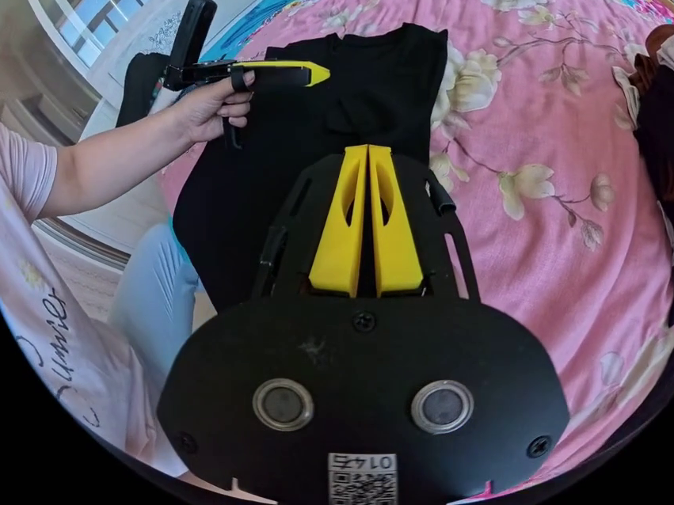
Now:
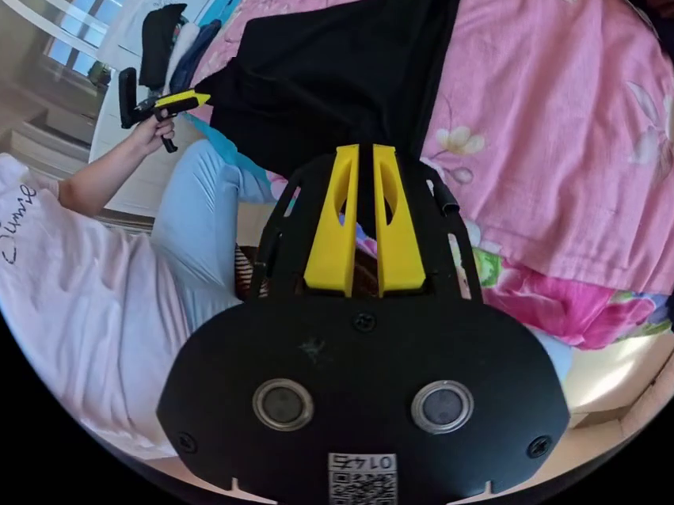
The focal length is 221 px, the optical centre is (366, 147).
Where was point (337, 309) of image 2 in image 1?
on the gripper
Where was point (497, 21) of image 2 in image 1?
[490, 276]
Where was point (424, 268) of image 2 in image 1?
on the gripper
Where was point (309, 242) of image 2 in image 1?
on the gripper
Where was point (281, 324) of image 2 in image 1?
on the gripper
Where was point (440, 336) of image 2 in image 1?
on the gripper
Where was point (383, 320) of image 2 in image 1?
on the gripper
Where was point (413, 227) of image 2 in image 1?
on the gripper
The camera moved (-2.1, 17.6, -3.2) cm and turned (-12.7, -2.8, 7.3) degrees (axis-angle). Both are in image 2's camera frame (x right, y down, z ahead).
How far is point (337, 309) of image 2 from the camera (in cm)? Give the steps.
In image 1: it moves with the camera, so can't triangulate
Depth ~ 4.6 cm
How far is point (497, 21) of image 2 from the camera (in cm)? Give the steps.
In image 1: (490, 276)
Lens distortion: too large to triangulate
Depth ~ 17.6 cm
